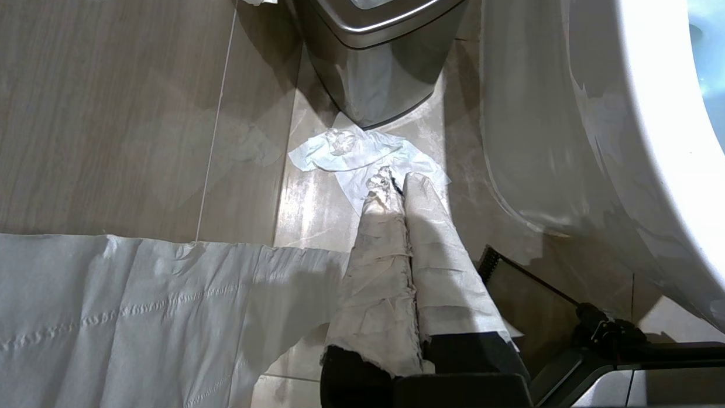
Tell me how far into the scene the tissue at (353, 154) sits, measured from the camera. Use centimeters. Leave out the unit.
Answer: 68.5
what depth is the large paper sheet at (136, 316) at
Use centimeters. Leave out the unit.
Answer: 13.6
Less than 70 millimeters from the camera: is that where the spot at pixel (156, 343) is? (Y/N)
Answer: N.
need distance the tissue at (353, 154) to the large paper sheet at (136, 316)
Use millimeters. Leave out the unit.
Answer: 568
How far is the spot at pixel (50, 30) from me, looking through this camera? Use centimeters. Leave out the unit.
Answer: 20.9
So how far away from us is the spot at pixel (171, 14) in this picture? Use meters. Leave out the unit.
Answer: 0.311
